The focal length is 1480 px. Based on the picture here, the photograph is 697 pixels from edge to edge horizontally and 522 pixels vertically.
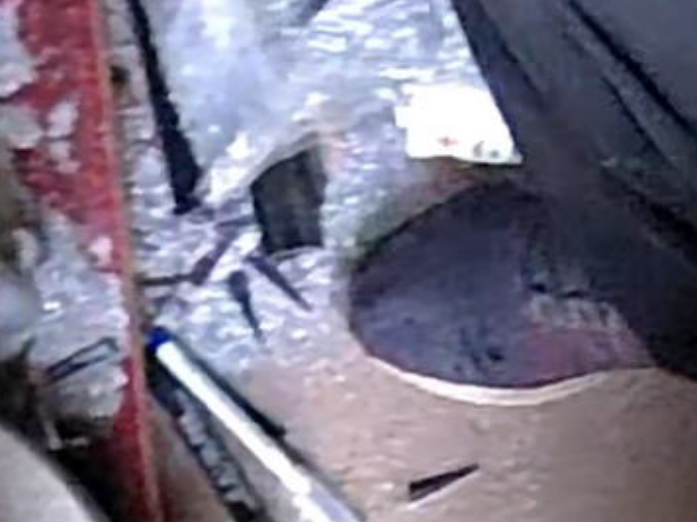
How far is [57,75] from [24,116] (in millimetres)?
30

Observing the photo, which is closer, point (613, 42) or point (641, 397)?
point (613, 42)

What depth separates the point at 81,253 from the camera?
2.457 ft

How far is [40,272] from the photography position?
0.740 meters

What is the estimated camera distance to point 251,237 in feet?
2.561

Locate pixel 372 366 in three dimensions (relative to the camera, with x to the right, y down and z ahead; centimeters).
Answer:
(1.3, 5.4, 76.1)

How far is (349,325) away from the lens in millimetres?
752

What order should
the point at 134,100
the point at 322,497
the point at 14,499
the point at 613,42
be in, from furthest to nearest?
the point at 134,100
the point at 322,497
the point at 14,499
the point at 613,42

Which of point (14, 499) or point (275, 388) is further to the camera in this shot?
point (275, 388)

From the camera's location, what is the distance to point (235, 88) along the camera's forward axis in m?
0.716

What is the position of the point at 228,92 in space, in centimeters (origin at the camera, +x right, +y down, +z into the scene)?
(-5.9, -8.2, 72.1)

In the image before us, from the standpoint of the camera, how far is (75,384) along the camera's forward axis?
725 millimetres

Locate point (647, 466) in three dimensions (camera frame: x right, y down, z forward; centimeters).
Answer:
(14.9, 10.2, 74.0)

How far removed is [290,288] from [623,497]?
199 millimetres

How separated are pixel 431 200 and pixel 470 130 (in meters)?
0.061

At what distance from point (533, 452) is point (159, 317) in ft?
0.671

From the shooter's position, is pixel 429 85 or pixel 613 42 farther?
pixel 429 85

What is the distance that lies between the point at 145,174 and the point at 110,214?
4.8 centimetres

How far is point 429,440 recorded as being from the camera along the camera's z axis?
0.753 metres

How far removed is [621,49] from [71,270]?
0.438 m

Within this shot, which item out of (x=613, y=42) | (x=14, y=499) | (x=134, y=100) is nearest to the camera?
(x=613, y=42)

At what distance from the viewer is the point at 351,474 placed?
2.453 ft

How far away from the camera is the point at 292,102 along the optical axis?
2.325ft
